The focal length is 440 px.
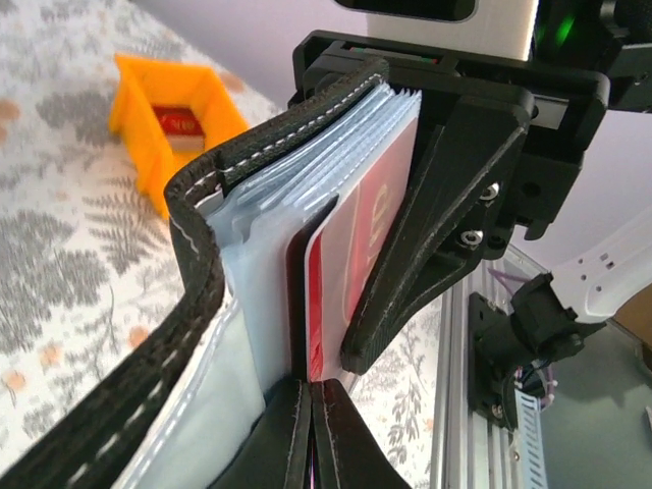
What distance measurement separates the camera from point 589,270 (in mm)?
475

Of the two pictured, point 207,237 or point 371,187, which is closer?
point 207,237

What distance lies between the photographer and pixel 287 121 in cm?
8.1

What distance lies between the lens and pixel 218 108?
1.691 ft

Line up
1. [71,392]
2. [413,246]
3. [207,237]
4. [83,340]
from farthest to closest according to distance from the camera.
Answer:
[83,340] > [71,392] > [413,246] > [207,237]

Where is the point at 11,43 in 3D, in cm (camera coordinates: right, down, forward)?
(-35.8, -22.9, 47.9)

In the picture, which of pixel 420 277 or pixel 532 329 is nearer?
pixel 420 277

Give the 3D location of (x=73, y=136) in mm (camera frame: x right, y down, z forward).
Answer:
(-267, -115, 451)

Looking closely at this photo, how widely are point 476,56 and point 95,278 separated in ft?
1.154

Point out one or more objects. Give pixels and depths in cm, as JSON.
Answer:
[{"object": "orange plastic bin", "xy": [166, 102], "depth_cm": 52.1}, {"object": "red credit card", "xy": [365, 255], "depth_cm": 10.0}]

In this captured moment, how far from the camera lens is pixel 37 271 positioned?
0.347 meters

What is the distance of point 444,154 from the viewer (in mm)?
116

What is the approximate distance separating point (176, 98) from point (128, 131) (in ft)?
0.292

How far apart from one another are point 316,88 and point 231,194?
78mm

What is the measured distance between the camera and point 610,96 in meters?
0.202

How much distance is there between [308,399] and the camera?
0.269 ft

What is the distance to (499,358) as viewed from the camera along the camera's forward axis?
0.571 meters

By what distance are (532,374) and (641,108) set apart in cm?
49.5
